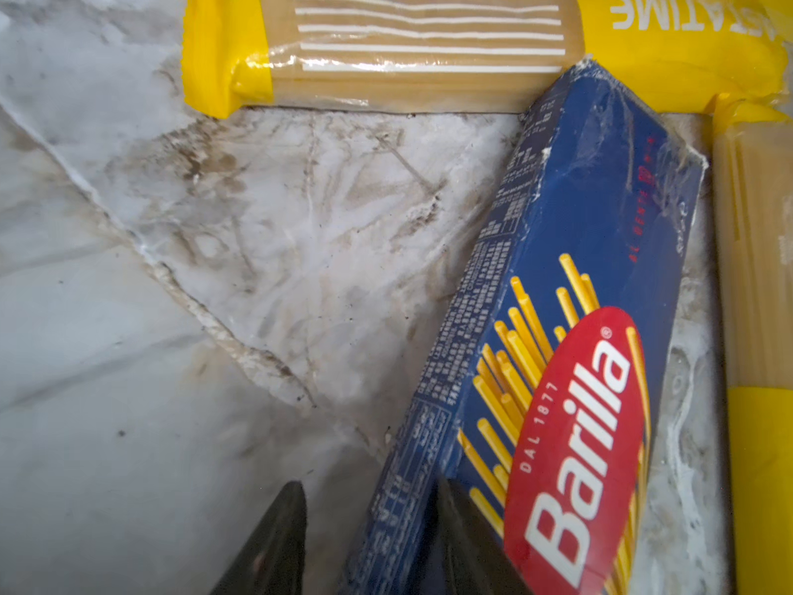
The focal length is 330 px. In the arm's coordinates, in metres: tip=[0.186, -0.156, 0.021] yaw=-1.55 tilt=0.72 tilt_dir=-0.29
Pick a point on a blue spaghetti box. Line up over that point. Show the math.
Blue spaghetti box: at (531, 418)
Going straight down, the gripper lands at: (371, 508)
Offset right in the image ≈ 0.042 m
Offset up in the image ≈ 0.022 m
Image right, in the arm's axes = (cos(yaw), sin(yaw)) = (cos(-1.55), sin(-1.55)) = (0.021, -1.000)
Image up, in the arm's axes = (-sin(yaw), cos(yaw)) = (1.000, 0.021)
Move = offset right * image right + offset up * image up = 0.042 * (0.021, -1.000) + 0.022 * (1.000, 0.021) = (0.023, -0.042) m
Target = tip + move = (0.186, -0.156) + (0.023, -0.042) = (0.209, -0.198) m
Length of the move = sqrt(0.023^2 + (-0.042)^2) = 0.048 m
Lined up already (within 0.02 m)? 0.048 >= 0.02, so no
